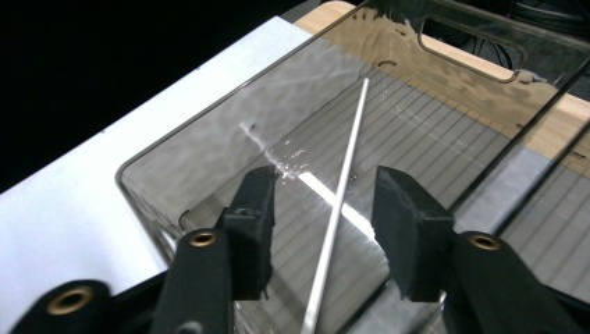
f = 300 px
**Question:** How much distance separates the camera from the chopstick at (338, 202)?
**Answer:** 23.1 cm

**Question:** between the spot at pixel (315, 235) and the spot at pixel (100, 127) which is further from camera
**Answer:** the spot at pixel (100, 127)

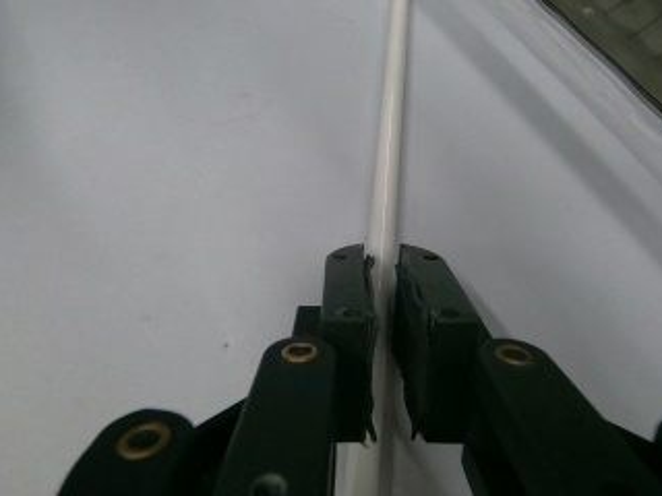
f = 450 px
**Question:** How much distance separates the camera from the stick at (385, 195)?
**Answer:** 12.2 cm

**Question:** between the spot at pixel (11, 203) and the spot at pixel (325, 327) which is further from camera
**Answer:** the spot at pixel (11, 203)

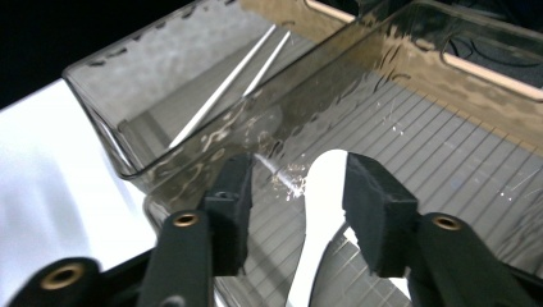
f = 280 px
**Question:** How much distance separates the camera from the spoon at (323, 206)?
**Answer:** 20.1 cm

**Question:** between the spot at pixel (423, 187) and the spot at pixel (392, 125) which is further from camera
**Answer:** the spot at pixel (392, 125)

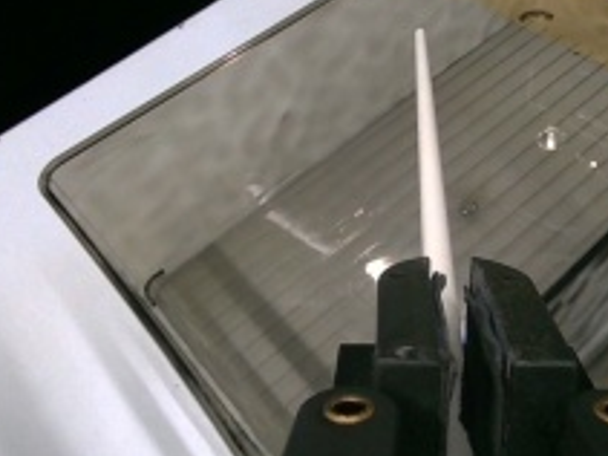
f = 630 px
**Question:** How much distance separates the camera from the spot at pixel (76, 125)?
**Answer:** 36.8 cm

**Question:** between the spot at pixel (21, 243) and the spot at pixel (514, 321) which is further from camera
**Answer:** the spot at pixel (21, 243)

